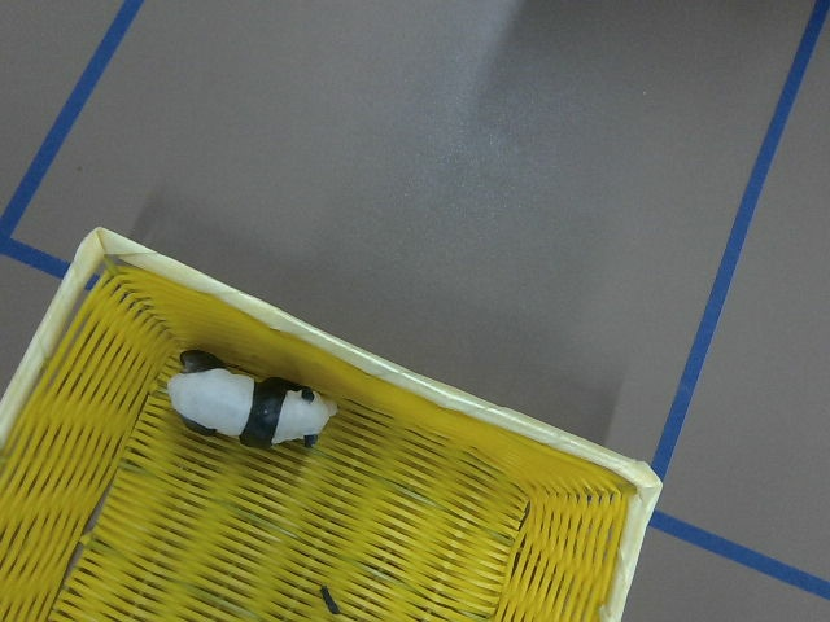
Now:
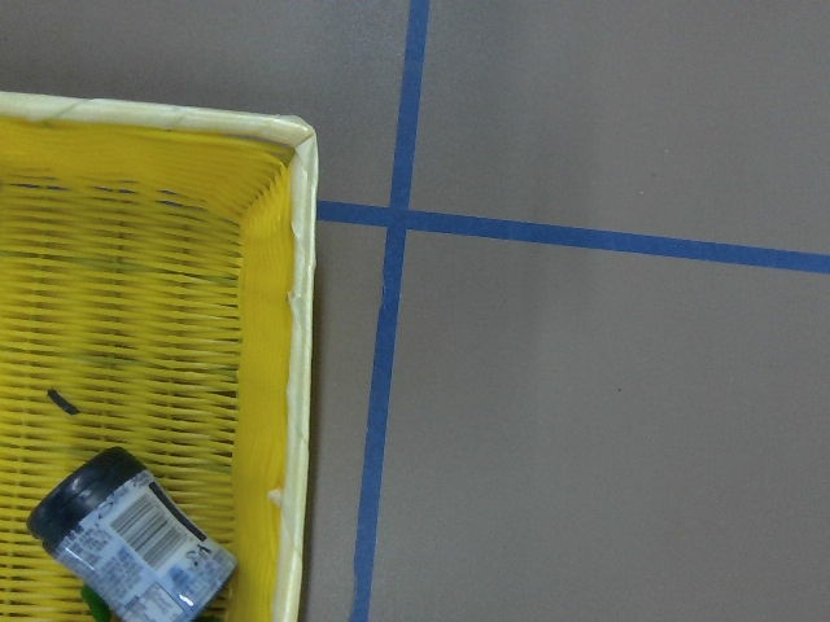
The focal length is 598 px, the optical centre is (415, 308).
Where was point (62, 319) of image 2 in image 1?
[352, 526]
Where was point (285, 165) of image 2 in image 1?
[622, 494]
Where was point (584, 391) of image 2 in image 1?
out of view
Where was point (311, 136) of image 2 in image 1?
[657, 486]
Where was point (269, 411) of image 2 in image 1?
out of view
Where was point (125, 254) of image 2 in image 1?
[419, 485]
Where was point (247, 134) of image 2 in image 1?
[605, 467]
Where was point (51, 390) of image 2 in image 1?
[323, 587]
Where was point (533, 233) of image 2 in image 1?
[752, 561]
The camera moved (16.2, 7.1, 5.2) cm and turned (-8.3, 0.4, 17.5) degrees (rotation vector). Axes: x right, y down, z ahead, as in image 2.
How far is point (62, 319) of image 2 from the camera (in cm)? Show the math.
In image 1: (352, 526)
Lens distortion: small
Corrected for the turn = (352, 526) rotated by (8.3, -0.4, -17.5) degrees = (403, 442)
Shift in x = 403 - 62 = 341 px
Pixels from centre = 403 - 415 = -12 px
Depth = (focal length · move right - pixels from centre · move ahead) / shift = (598 · 16.2 - (-12) · 5.2) / 341 = (9687.6 - (-62.4)) / 341 = 9750 / 341 = 28.6 cm
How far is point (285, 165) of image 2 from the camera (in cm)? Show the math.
In image 1: (622, 494)
Lens distortion: small
Corrected for the turn = (622, 494) rotated by (8.3, -0.4, -17.5) degrees = (644, 336)
Shift in x = 644 - 285 = 359 px
Pixels from centre = 644 - 415 = 229 px
Depth = (focal length · move right - pixels from centre · move ahead) / shift = (598 · 16.2 - 229 · 5.2) / 359 = (9687.6 - 1190.8) / 359 = 8496.8 / 359 = 23.7 cm
